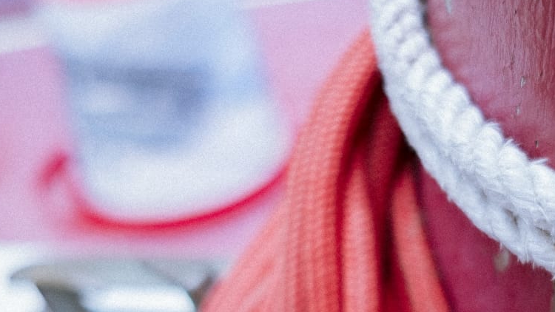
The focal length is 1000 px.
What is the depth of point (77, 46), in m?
0.734
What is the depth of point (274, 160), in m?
0.842
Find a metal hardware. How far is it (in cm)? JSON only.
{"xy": [121, 299], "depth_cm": 67.7}
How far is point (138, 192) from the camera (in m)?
0.796
